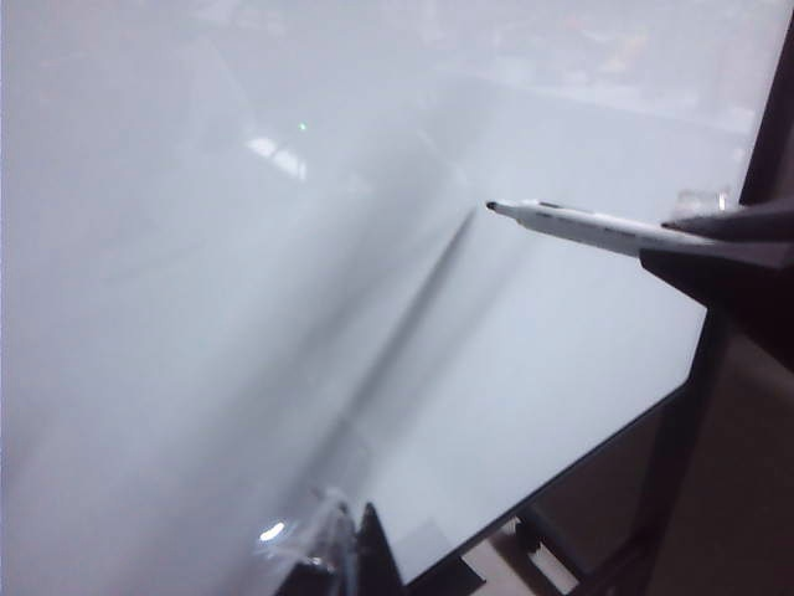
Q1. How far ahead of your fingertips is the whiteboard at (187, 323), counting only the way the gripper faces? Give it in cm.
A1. 13.8

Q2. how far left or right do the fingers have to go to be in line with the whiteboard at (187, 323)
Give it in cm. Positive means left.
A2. 8.4

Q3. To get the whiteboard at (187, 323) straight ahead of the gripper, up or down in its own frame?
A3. down

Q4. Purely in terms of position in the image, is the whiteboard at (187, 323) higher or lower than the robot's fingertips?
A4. higher

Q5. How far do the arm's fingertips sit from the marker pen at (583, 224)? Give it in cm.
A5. 19.4

